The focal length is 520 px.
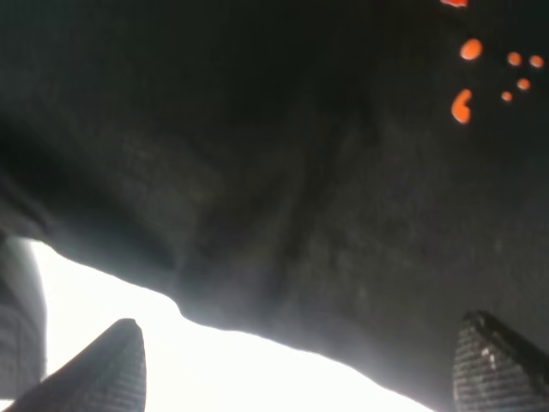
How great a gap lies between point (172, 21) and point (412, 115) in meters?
0.07

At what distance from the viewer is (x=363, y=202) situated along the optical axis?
16.5cm

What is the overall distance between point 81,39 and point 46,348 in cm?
10.8

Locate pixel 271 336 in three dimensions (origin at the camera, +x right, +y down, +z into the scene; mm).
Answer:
(-1, 46, 184)

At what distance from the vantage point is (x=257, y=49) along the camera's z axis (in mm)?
148

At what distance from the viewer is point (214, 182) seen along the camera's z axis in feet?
0.53

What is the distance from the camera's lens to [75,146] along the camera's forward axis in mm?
158

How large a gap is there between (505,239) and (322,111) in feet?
0.24

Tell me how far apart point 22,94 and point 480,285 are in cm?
15.5

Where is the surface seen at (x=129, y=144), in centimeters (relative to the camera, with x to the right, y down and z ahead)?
(-4.3, -1.8, 15.8)

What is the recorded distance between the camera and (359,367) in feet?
0.62

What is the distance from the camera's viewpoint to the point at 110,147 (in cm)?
15.8

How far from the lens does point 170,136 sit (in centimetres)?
15.7

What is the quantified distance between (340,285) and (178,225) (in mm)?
58

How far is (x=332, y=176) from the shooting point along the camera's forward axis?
0.16 meters

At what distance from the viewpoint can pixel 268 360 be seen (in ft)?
0.62

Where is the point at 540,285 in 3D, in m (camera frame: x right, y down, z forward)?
(0.089, 0.027, 0.176)

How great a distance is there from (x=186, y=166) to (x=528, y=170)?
0.10 m
